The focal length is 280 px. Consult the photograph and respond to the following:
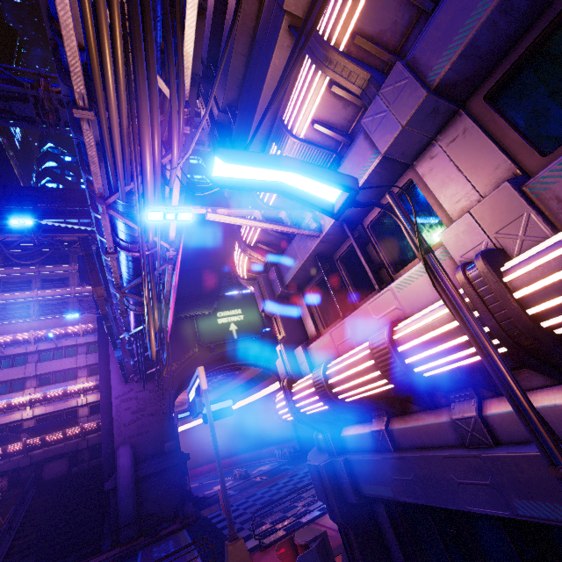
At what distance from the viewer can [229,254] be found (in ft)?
68.4

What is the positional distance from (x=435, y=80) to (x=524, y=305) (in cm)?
288

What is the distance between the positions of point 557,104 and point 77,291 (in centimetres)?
5660

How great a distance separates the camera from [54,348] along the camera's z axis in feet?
117

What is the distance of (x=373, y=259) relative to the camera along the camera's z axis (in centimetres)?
523

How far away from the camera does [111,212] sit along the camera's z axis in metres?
7.92

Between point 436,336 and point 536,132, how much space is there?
2.61 meters

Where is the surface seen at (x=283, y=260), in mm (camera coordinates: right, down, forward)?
(58, -541, 7371)

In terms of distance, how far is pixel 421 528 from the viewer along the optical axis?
513 cm

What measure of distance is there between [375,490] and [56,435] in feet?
129

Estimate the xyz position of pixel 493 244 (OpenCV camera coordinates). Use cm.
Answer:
(224, -38, 296)

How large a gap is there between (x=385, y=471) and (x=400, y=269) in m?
3.52

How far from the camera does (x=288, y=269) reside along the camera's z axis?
23.5 ft

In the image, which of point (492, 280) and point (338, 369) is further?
point (338, 369)

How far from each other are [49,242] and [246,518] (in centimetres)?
4863

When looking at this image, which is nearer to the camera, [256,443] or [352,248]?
[352,248]

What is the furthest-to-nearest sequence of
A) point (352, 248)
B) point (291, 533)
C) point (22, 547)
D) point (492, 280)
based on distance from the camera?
1. point (22, 547)
2. point (291, 533)
3. point (352, 248)
4. point (492, 280)

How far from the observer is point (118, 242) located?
985 centimetres

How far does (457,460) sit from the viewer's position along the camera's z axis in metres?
3.66

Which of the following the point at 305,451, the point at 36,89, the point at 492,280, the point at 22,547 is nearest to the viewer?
the point at 492,280

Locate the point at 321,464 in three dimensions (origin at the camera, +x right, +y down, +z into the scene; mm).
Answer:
(858, 3848, 5906)

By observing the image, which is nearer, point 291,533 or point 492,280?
point 492,280

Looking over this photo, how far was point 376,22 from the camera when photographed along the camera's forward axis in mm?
4098
